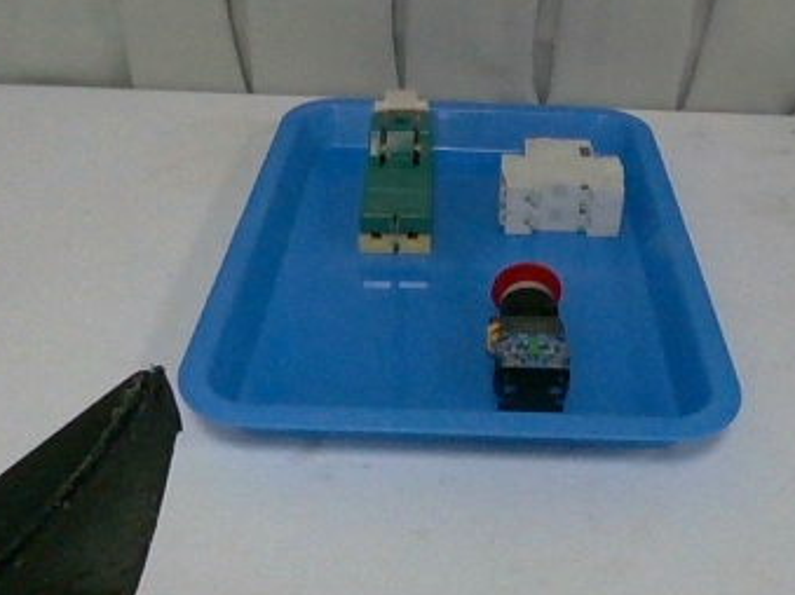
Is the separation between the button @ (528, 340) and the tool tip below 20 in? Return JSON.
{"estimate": true}
